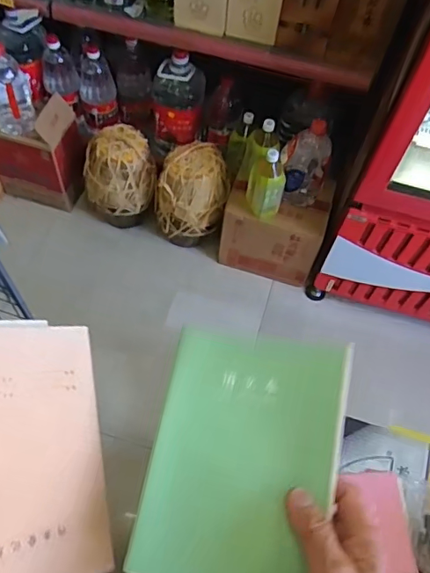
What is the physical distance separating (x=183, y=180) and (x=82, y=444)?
115.3 centimetres

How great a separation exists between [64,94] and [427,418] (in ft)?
5.287

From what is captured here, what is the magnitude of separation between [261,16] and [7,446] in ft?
4.207

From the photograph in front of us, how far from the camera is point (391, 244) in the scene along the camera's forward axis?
1376 mm

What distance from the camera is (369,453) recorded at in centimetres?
79.6

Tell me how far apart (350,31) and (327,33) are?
0.056 meters

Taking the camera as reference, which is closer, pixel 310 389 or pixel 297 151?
pixel 310 389

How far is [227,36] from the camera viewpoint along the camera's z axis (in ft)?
4.565

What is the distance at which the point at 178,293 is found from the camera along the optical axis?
63.88 inches

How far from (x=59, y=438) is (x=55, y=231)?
1.448 metres

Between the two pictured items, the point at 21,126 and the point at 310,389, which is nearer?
the point at 310,389

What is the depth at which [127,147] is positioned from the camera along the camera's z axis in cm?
151.9

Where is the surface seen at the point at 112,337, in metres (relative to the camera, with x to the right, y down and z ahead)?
(-0.337, 0.167, 1.589)

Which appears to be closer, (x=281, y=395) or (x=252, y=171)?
(x=281, y=395)

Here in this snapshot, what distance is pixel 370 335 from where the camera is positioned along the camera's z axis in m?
1.655

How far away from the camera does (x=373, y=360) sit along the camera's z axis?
1700 mm

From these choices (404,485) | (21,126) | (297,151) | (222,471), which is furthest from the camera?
(21,126)

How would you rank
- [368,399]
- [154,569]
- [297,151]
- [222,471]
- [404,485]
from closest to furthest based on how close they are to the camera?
[154,569] → [222,471] → [404,485] → [297,151] → [368,399]

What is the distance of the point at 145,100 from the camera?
1.721 metres

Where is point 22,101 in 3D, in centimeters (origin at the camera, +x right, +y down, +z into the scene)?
(-57.4, -54.7, 149.4)

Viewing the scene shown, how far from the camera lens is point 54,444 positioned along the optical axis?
1.232ft

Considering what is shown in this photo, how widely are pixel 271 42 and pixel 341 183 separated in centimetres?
44.4

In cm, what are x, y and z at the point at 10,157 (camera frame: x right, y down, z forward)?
(-67.7, -42.2, 164.0)
